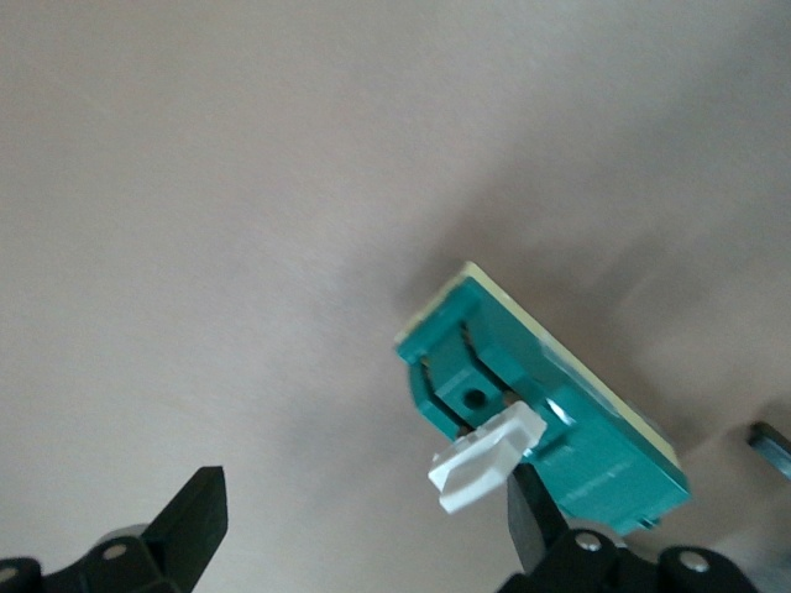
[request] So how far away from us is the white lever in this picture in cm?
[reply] About 15.0 cm
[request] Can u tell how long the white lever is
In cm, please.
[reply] About 4.1 cm
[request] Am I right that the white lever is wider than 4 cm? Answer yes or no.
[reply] No
